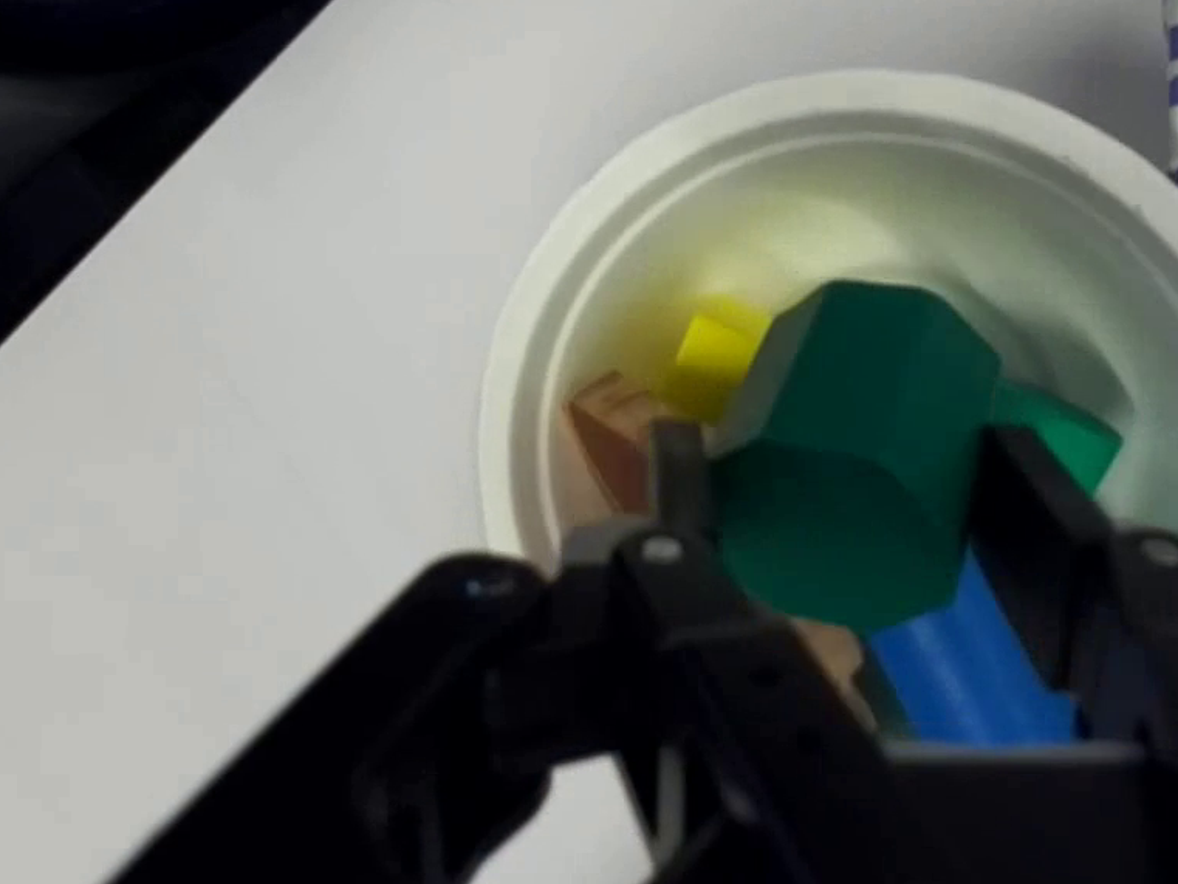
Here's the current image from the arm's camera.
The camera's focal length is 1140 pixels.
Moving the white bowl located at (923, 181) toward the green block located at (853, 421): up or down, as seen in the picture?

down

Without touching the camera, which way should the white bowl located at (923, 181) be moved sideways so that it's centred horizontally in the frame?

left

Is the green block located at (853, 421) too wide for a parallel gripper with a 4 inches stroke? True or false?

False.

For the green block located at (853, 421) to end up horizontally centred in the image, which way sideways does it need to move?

left

